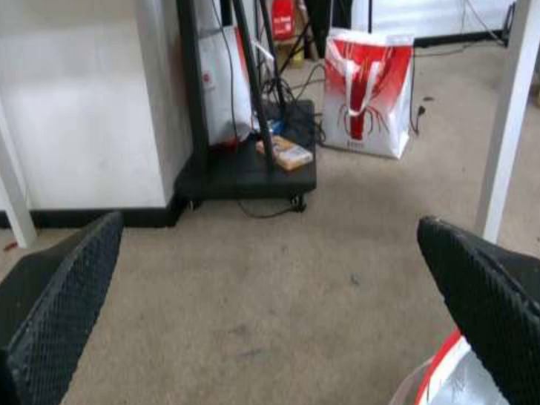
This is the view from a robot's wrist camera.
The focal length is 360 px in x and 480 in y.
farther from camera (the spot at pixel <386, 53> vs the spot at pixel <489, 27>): spot at pixel <489, 27>
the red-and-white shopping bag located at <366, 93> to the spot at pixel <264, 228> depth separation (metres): 0.231
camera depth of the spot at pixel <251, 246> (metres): 0.913
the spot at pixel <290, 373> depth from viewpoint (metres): 0.620
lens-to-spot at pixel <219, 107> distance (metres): 1.082
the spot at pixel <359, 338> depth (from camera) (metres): 0.673
